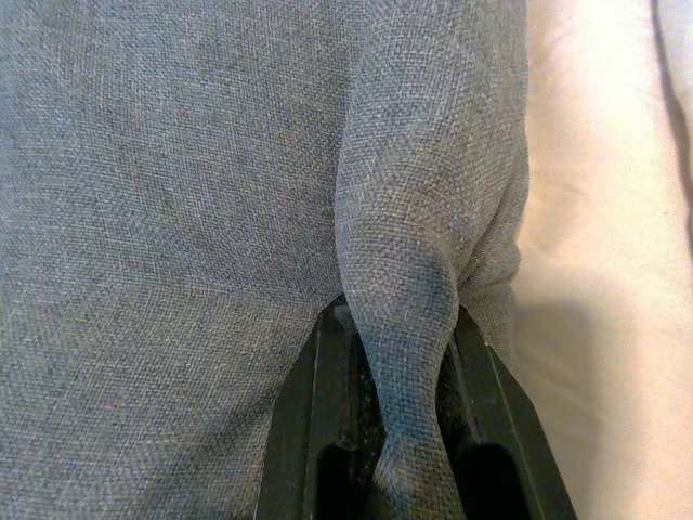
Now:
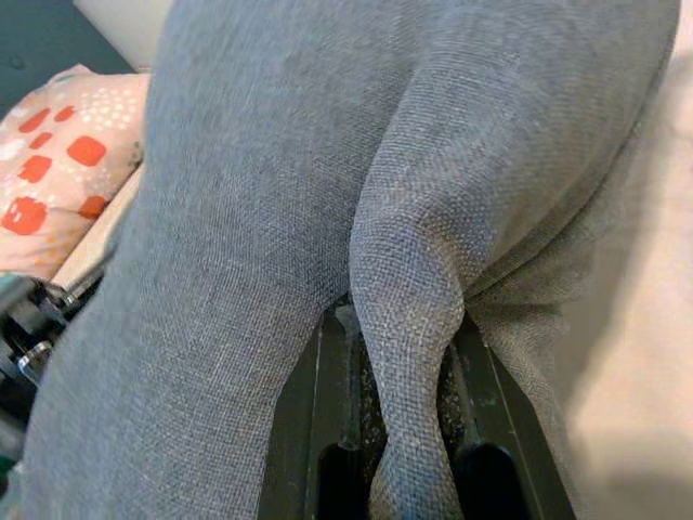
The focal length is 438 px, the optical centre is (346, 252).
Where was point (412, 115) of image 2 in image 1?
moved
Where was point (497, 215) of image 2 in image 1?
moved
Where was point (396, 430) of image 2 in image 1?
moved
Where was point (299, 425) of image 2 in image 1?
on the gripper
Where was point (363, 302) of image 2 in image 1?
moved
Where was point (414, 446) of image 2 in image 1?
moved
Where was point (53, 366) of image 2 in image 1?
out of view
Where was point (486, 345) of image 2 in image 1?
on the gripper
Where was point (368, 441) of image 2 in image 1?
on the gripper
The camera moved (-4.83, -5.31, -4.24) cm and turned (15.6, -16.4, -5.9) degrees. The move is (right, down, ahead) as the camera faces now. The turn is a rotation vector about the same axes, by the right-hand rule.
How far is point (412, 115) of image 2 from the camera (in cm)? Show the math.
Same point in image 1: it moved, so can't triangulate
Depth ≈ 8.5 cm
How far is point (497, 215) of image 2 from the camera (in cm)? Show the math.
Same point in image 1: it moved, so can't triangulate
Depth ≈ 8.0 cm
